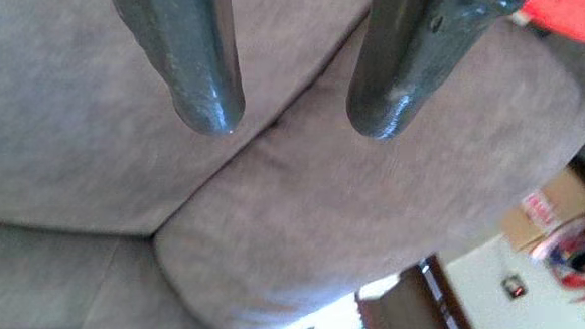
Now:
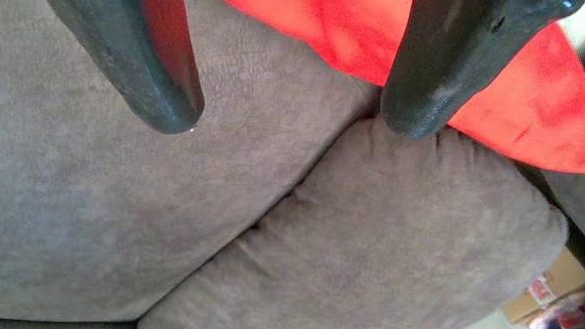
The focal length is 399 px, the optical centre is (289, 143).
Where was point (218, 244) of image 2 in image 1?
[236, 145]
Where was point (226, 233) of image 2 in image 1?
[244, 131]
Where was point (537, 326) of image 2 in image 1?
[539, 254]
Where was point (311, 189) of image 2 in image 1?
[334, 75]
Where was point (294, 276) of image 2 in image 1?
[316, 167]
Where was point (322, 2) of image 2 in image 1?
out of view
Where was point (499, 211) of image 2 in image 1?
[534, 86]
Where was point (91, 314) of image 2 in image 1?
[107, 223]
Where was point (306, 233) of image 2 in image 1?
[329, 121]
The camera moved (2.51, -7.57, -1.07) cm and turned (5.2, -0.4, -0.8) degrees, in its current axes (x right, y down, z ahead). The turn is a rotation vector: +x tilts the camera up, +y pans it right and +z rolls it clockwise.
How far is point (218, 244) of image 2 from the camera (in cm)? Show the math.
Match in image 1: (236, 145)
Lens distortion: small
Without the rotation = (236, 145) rotated by (-5.2, 0.4, 0.8) degrees = (238, 181)
Disparity in y = 181 - 244 = -63 px
Pixels from centre = 181 - 143 = 38 px
Depth = (focal length × move down - pixels from centre × move ahead) / disparity = (399 × (-7.57) - 38 × (-1.07)) / (-63) = (-3020.43 - (-40.66)) / (-63) = -2979.77 / (-63) = 47.3 cm
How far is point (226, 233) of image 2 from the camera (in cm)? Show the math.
Match in image 1: (244, 131)
Lens distortion: small
Without the rotation = (244, 131) rotated by (-5.2, 0.4, 0.8) degrees = (247, 167)
Disparity in y = 167 - 233 = -66 px
Pixels from centre = 167 - 143 = 24 px
Depth = (focal length × move down - pixels from centre × move ahead) / disparity = (399 × (-7.57) - 24 × (-1.07)) / (-66) = (-3020.43 - (-25.68)) / (-66) = -2994.75 / (-66) = 45.4 cm
